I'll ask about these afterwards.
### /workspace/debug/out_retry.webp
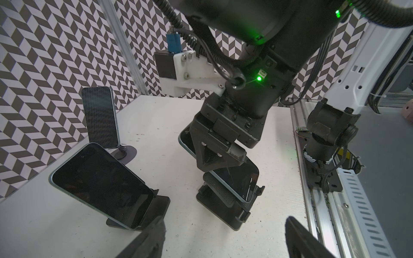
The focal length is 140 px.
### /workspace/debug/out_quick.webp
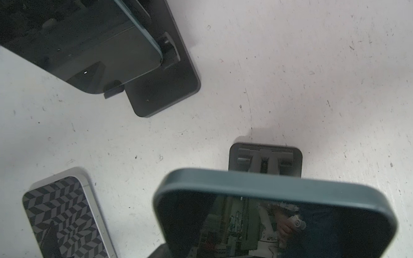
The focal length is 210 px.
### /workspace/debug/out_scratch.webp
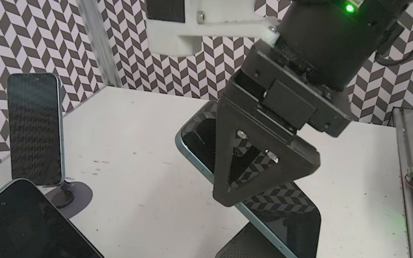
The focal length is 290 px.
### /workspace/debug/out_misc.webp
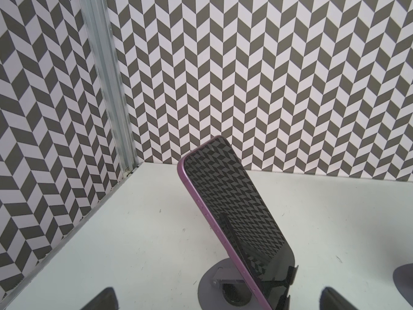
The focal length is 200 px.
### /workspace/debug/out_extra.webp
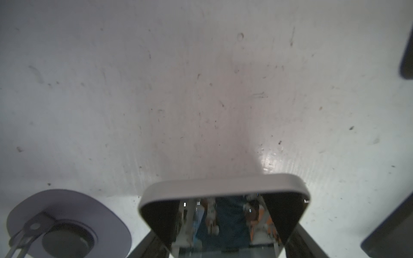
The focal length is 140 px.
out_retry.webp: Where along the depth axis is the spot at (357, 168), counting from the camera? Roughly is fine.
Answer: roughly 369 mm
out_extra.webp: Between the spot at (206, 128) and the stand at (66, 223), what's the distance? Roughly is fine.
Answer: roughly 124 mm
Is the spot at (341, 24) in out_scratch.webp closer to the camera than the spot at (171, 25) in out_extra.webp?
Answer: no
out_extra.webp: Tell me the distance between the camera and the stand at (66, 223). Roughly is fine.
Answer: roughly 106 mm
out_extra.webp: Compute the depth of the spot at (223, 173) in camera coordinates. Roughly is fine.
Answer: roughly 109 mm
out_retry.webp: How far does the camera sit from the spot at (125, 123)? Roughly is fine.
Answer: roughly 554 mm
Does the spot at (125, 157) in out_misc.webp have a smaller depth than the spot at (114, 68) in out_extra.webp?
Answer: no
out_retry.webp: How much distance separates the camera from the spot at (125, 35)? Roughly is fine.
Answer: roughly 611 mm
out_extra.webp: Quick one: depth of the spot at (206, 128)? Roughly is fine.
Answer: roughly 96 mm
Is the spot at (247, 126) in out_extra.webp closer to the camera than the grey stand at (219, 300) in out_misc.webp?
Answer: yes
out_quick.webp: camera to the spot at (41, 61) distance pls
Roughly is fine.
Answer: roughly 166 mm
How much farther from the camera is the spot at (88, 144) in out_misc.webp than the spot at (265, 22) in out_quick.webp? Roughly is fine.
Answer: 201 mm
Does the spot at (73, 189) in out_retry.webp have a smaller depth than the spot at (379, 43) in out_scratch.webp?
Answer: no
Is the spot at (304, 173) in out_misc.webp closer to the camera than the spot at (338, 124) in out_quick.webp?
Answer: no
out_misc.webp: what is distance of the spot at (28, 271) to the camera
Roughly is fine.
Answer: roughly 282 mm
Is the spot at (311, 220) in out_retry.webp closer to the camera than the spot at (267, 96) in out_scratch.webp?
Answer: no
